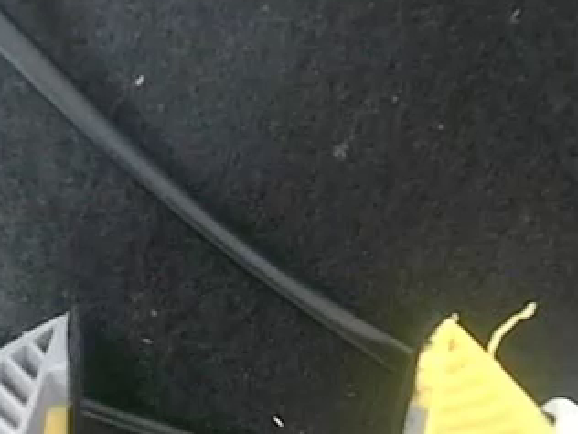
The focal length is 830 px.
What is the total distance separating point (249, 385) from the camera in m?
0.128

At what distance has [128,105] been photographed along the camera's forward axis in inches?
4.72

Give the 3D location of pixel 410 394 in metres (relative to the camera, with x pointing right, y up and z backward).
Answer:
(0.018, -0.027, -0.131)

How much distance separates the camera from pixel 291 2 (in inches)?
4.86

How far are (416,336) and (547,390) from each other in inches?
0.92

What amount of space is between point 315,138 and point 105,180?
0.032 m

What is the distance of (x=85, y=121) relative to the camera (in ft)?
0.387

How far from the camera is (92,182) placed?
0.393 ft

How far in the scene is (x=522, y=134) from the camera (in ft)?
0.436

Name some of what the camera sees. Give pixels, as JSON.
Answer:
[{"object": "thin black cord", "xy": [158, 180]}]

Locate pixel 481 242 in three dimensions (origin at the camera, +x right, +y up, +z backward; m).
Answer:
(0.029, -0.004, -0.134)

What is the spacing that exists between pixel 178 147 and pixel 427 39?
4.0 cm

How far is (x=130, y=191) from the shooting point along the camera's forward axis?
0.397 feet

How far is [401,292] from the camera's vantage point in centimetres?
13.2

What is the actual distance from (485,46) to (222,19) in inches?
1.56
